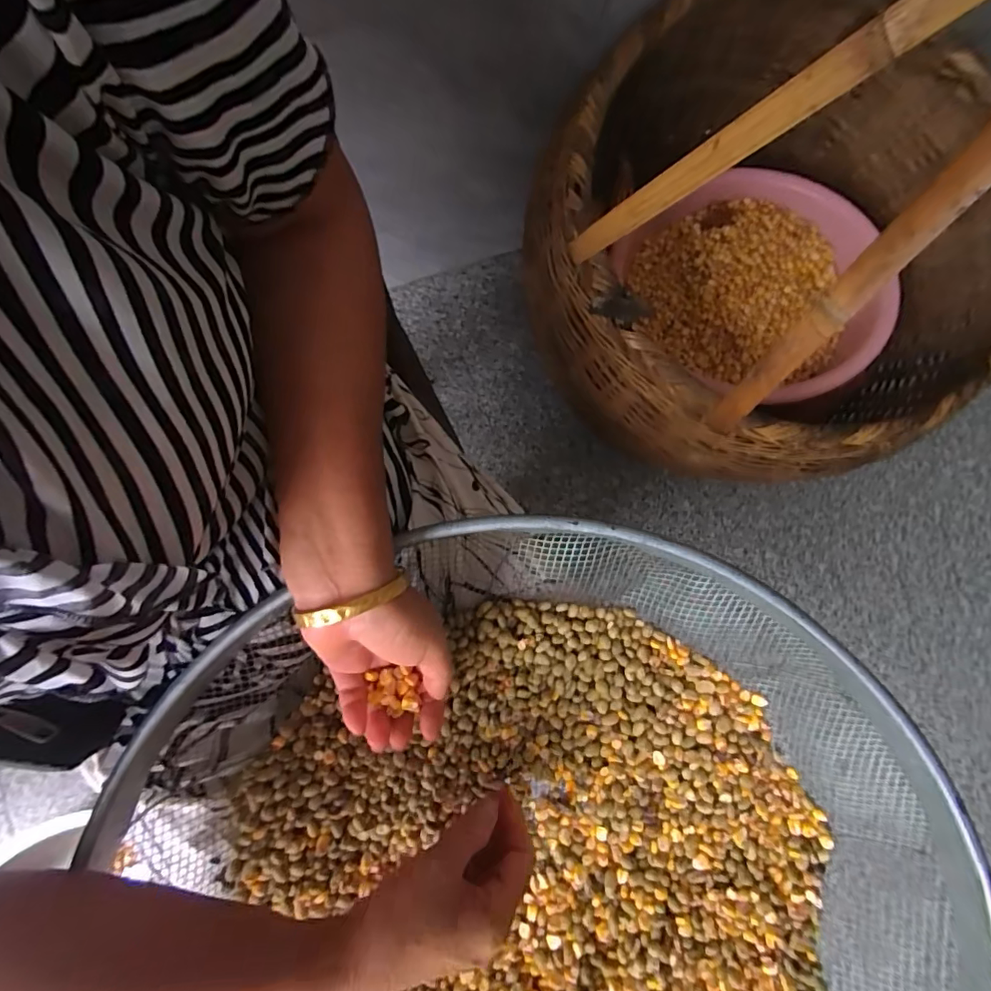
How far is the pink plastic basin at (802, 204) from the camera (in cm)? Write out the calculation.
Endpoints: (698, 189), (850, 381)
Actual span: about 29.8 cm
Apparent span = sqrt((850 - 698)^2 + (381 - 189)^2) = 245 px
Focal length: about 490 px
Distance from the camera = focal length * actual span / apparent span = 490 * 29.8 / 245 = 59.6 cm
